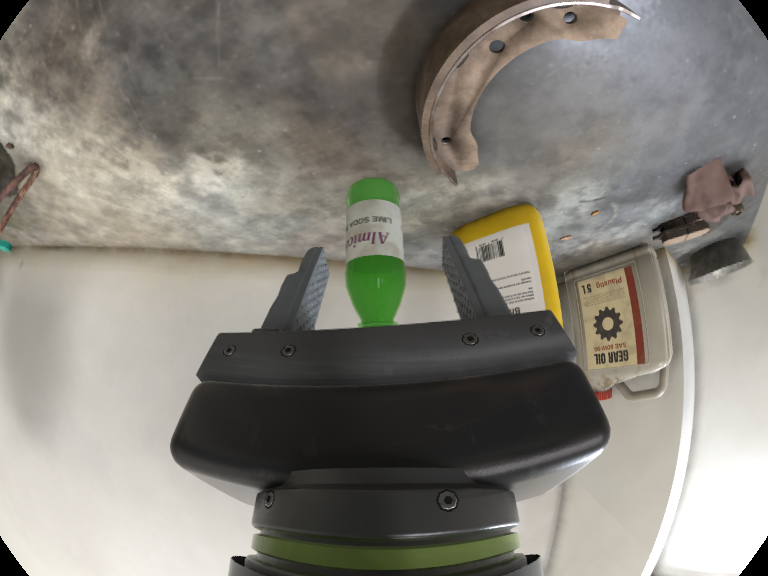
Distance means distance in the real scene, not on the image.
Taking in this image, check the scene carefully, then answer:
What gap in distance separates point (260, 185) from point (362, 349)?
0.21 metres

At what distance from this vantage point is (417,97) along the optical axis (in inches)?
5.34

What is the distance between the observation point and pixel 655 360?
0.32 meters

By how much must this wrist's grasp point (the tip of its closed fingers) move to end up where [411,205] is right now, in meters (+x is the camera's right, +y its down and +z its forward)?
(0.029, -0.067, 0.116)

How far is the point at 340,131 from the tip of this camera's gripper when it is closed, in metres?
0.10

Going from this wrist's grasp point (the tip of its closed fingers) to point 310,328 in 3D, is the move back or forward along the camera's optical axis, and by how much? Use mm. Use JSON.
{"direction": "back", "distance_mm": 41}

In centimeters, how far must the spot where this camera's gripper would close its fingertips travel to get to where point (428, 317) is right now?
32.7

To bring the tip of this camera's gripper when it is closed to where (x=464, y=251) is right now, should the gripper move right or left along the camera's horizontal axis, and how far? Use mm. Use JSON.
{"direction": "right", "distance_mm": 42}

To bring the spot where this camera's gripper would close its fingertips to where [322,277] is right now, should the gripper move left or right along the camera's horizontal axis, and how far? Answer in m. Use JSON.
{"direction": "left", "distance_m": 0.034}

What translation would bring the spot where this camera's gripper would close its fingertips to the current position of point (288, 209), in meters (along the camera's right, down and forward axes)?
(-0.100, -0.063, 0.107)

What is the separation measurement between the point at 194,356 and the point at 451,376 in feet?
1.26

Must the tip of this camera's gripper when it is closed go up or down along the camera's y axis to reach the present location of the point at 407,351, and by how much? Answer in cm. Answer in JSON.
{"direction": "down", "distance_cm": 3.6}

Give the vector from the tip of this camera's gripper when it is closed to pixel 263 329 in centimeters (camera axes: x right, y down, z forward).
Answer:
(-4.5, 3.5, -6.7)

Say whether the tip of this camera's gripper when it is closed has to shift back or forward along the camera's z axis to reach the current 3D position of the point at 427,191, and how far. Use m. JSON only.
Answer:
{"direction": "forward", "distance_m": 0.090}

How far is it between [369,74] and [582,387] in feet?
0.57

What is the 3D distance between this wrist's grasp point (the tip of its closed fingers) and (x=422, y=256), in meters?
0.28

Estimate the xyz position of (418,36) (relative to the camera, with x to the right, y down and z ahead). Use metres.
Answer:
(0.018, -0.130, 0.100)

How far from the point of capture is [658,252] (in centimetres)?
38.4

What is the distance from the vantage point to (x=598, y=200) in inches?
9.74

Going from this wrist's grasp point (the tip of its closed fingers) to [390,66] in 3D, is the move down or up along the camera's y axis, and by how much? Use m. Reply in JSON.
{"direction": "up", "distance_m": 0.105}
